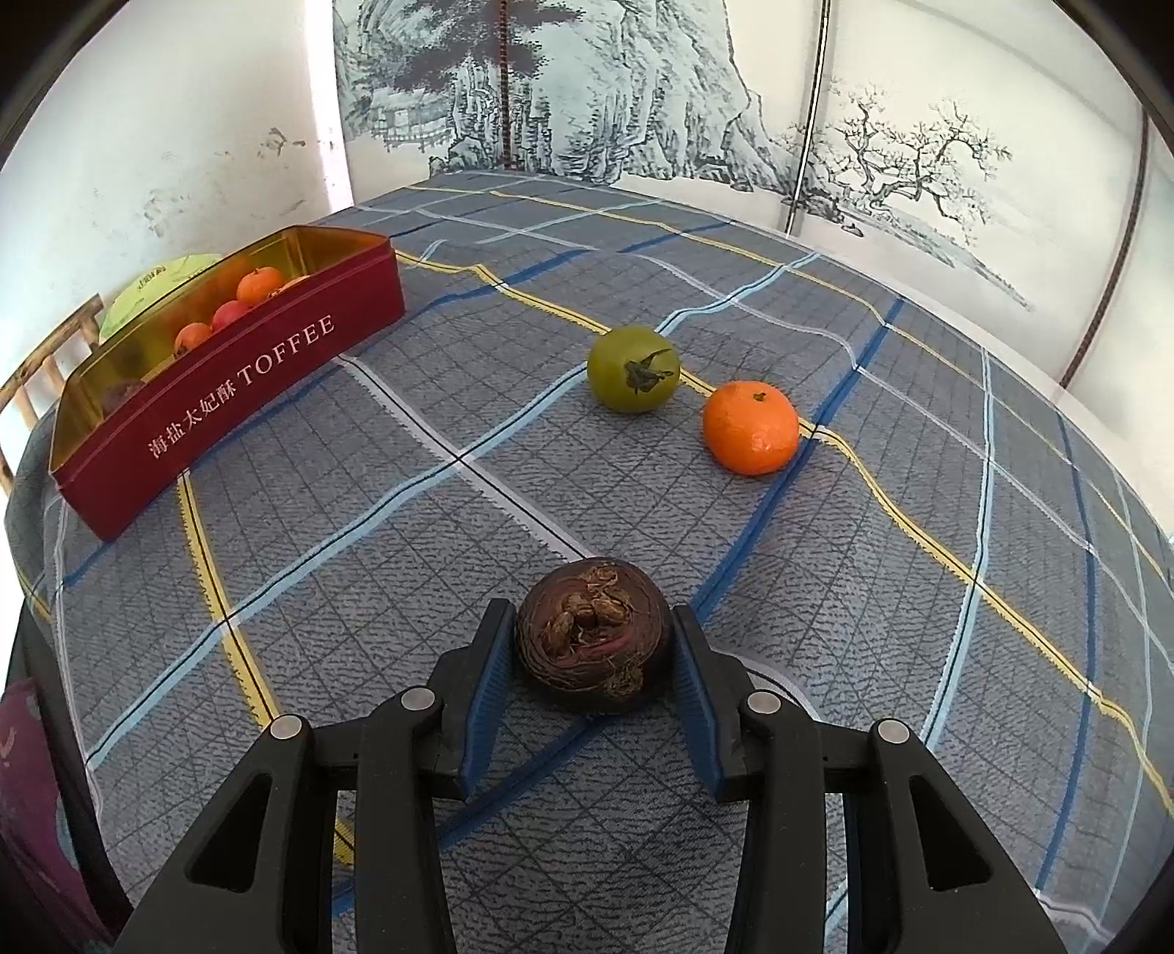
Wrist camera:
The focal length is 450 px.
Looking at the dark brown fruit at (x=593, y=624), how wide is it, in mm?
38
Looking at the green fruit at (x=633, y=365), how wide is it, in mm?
37
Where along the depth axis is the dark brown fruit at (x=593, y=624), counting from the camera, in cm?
10.7
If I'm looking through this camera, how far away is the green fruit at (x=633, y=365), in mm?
167
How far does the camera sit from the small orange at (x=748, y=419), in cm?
15.1
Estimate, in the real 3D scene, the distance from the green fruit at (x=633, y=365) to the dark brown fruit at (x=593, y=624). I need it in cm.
10.2
